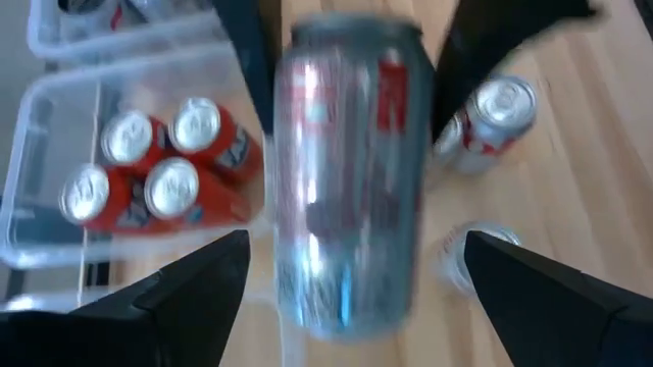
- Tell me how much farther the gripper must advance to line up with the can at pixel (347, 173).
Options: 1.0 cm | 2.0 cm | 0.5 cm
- 2.0 cm
